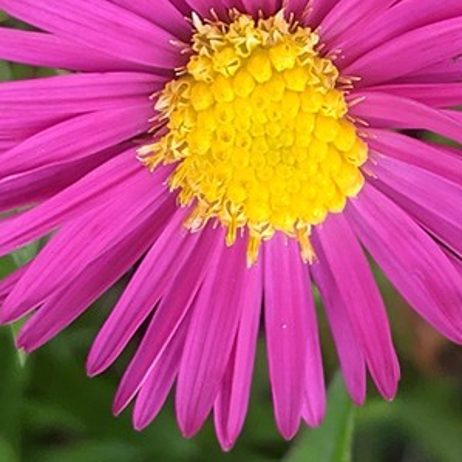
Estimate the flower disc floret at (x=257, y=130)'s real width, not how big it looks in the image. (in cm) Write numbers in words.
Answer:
one centimetre
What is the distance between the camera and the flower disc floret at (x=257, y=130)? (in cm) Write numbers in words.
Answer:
ten centimetres
